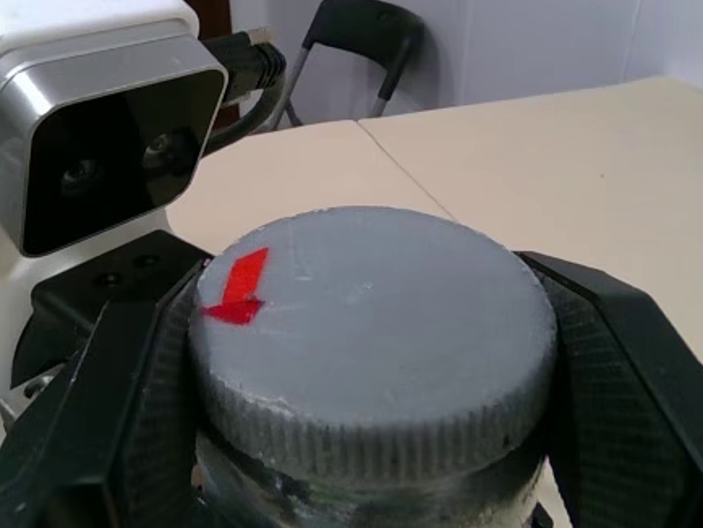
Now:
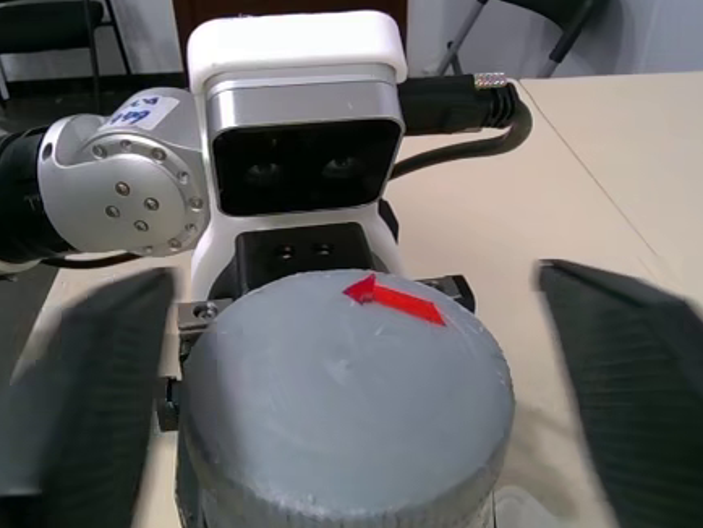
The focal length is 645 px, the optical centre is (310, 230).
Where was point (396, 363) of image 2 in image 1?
moved
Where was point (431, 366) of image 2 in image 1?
moved
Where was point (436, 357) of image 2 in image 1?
moved
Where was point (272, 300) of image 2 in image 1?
moved
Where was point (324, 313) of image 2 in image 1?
moved
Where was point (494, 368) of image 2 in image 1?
moved
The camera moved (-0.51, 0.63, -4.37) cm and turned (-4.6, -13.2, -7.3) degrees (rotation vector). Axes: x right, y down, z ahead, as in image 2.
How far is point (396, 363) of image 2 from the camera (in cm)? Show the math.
Match in image 1: it moved, so can't triangulate
Depth by eye ≈ 8.2 cm
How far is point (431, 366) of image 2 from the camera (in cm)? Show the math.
Match in image 1: it moved, so can't triangulate
Depth by eye ≈ 8.2 cm
